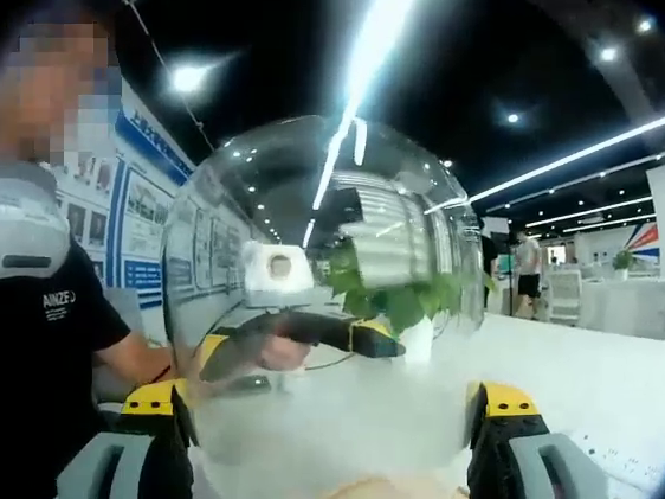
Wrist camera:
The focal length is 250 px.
Which is the closer of the two, the spot at pixel (525, 171) or the spot at pixel (538, 193)?
a) the spot at pixel (538, 193)
b) the spot at pixel (525, 171)
-> b
Which is farther away in this picture, the spot at pixel (134, 146) or the spot at pixel (186, 153)?
a) the spot at pixel (134, 146)
b) the spot at pixel (186, 153)
-> b
What depth would a depth sensor at the camera report for the spot at pixel (348, 90)?
a) 0.84 m
b) 2.23 m
c) 1.37 m
d) 3.64 m
-> b
quick q: the spot at pixel (482, 153) under 2 m from the cam?
a) Yes
b) No
-> b
Report the depth value at the spot at pixel (418, 122).
a) 2.72 m
b) 1.25 m
-> a
For the log: distance between the spot at pixel (134, 146) and the spot at pixel (525, 171)?
a) 5.26 m
b) 2.40 m
-> a
